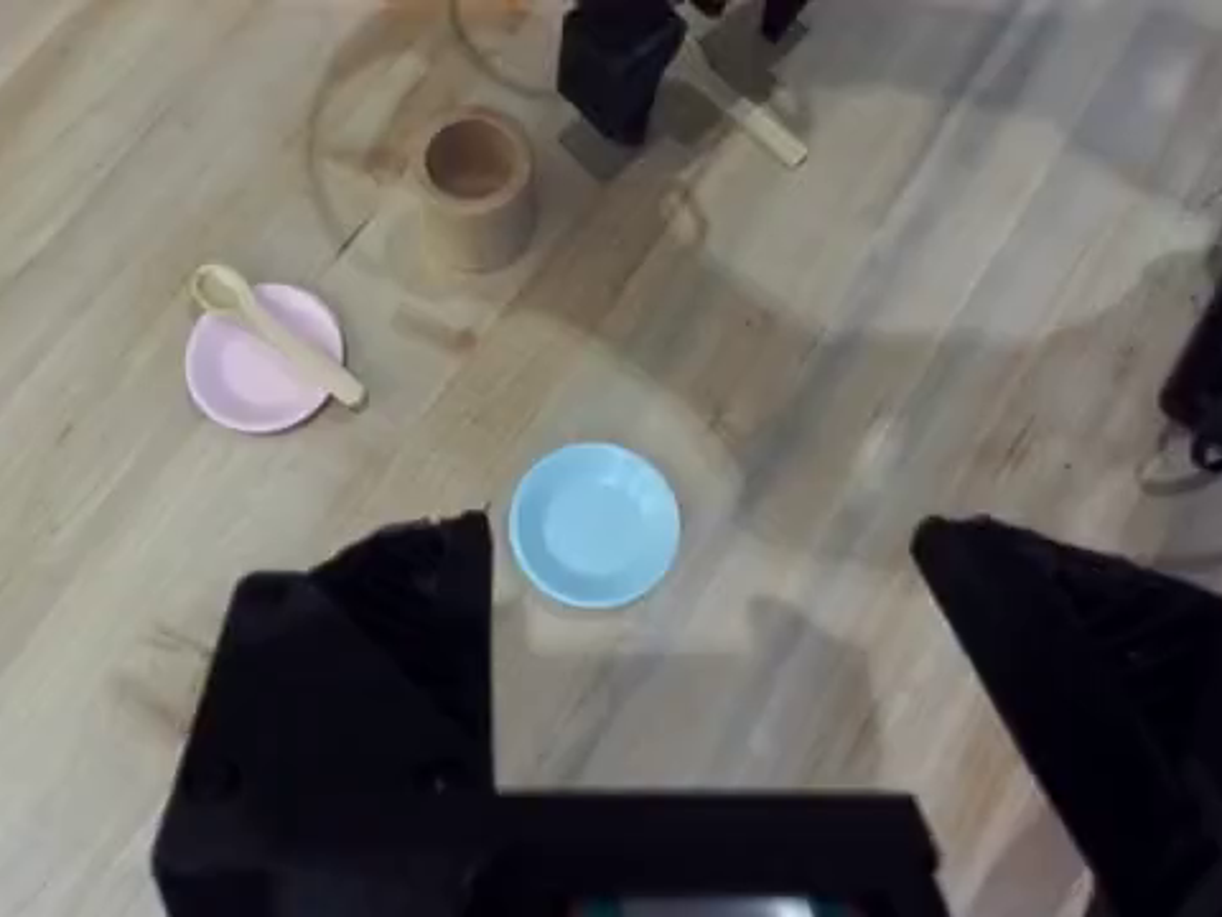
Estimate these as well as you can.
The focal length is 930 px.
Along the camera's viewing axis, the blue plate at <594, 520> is 43.8 cm out.
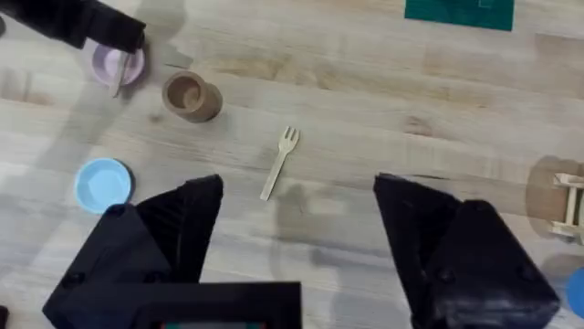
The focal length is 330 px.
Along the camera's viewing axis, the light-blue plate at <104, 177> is 47.8 cm out.
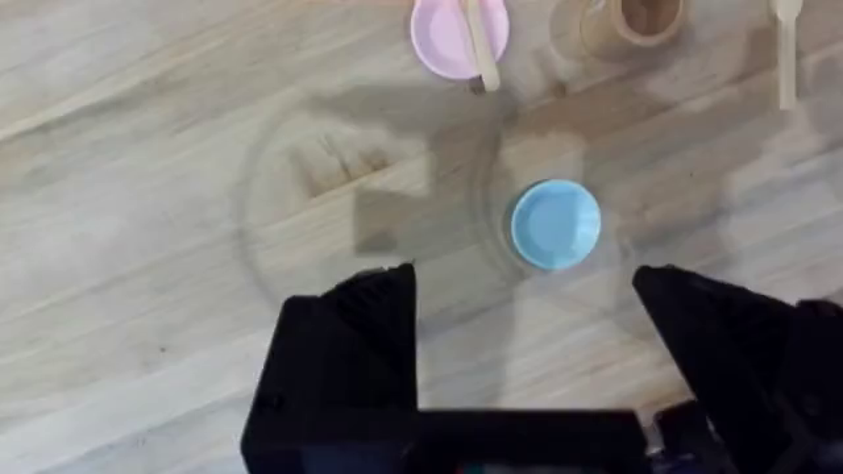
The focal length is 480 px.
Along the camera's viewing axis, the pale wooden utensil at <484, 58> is 38.4 cm out.
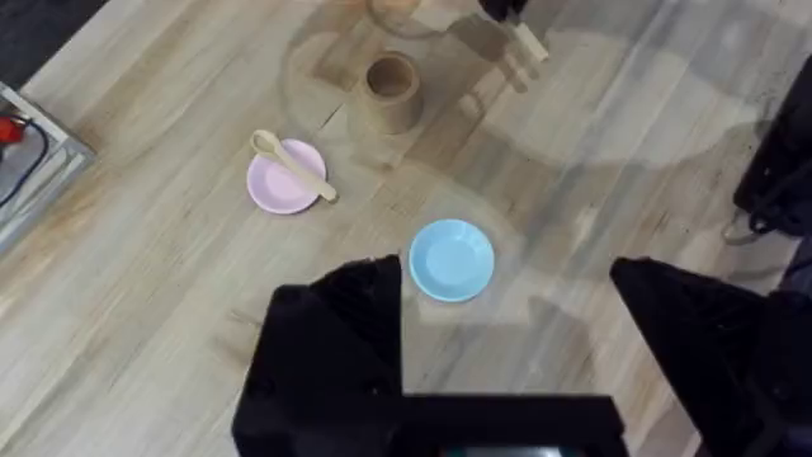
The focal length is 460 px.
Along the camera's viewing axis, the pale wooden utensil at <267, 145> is 46.8 cm out.
